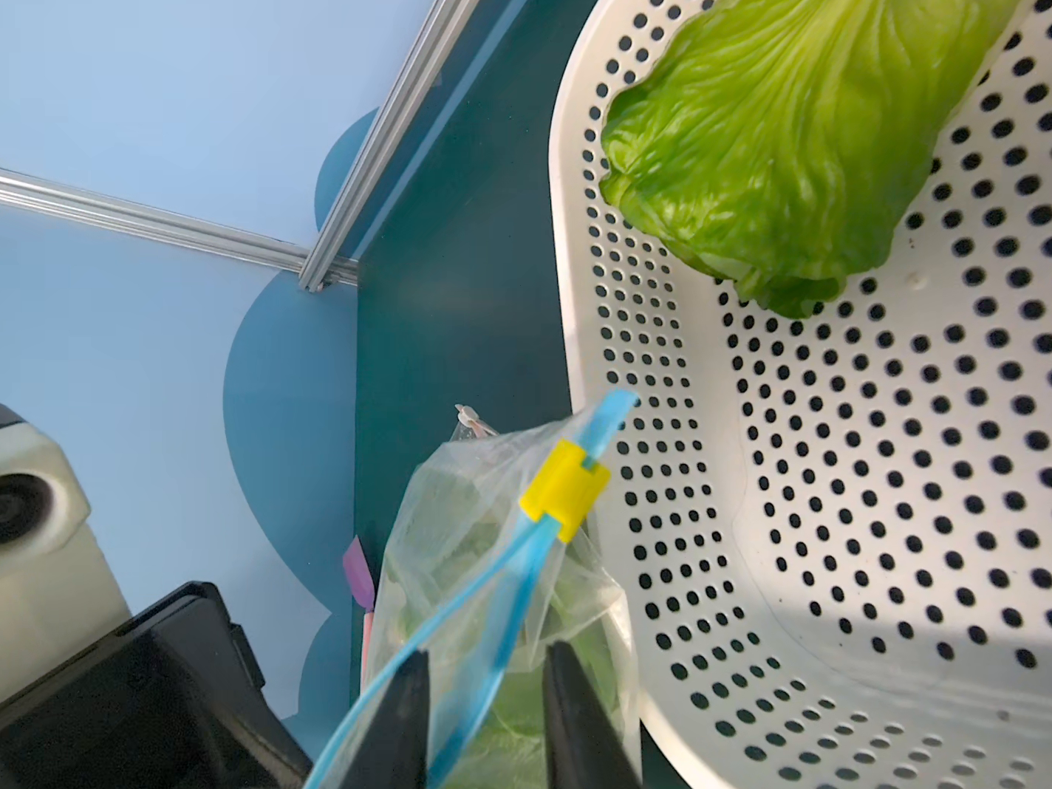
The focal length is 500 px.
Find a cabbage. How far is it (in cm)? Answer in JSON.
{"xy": [767, 145], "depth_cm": 16.8}
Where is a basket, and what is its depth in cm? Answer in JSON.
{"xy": [886, 521], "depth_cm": 20.7}
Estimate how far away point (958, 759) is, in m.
0.164
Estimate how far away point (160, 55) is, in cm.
55.3
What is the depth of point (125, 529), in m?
0.684
